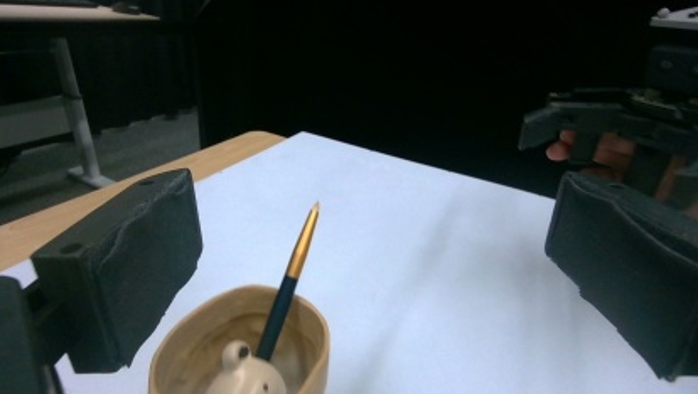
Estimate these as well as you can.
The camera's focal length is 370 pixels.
(1) Depth reading at point (32,64)? Round it.
Solution: 5 feet
(2) Please tell me whether the pen located at (290,280) or point (358,106) is farther from the camera.
Solution: point (358,106)
(3) In this picture, how far from the camera is point (238,83)? Round it.
Solution: 4 feet
(4) Going by depth from the camera, is point (186,127) the nearer one relative to point (671,169)? (yes/no)
Solution: no
(5) distance camera point (21,59)
Round it.
Solution: 4 feet
(6) Checking: how far is point (184,73) from my camera right now? Round it.
Solution: 7 feet
(7) Can you measure the pen located at (290,280) to point (238,83)? Round it.
Solution: 4 feet
